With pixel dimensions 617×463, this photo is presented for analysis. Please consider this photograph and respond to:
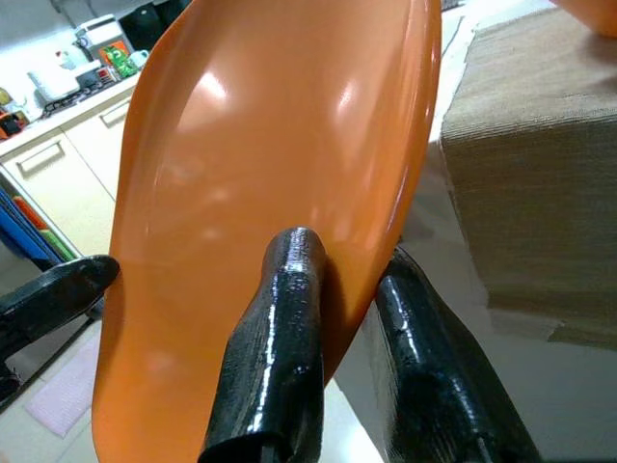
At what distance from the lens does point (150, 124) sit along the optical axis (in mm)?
238

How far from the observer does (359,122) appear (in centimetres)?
11.2

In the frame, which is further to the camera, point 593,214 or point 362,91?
point 593,214

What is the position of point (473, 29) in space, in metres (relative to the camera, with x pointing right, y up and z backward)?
(0.169, 0.199, -0.390)

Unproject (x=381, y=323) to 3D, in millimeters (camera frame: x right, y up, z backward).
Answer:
(14, -18, -71)

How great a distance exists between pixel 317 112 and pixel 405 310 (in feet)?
0.28

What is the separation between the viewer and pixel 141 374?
0.19 metres

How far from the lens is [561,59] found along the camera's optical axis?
9.84 inches

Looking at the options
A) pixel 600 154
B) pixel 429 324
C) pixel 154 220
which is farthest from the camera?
pixel 154 220

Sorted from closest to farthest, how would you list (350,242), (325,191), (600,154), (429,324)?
(429,324)
(350,242)
(325,191)
(600,154)

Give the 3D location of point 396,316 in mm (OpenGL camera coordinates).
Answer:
(16, -16, -68)

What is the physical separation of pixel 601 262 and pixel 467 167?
95 mm

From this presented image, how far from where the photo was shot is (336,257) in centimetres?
9.6

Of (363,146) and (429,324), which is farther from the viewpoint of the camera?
(363,146)

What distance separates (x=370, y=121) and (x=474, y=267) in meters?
0.21

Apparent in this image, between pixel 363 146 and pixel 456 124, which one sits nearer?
pixel 363 146

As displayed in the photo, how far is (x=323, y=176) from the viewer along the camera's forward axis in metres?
0.12

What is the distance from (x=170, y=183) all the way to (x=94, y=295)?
0.268ft

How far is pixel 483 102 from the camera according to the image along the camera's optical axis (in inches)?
9.55

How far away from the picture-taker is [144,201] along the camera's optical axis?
0.24 metres

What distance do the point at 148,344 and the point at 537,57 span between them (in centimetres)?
30.9

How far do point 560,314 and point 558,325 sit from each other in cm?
1.4

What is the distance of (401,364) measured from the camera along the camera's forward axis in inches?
2.44
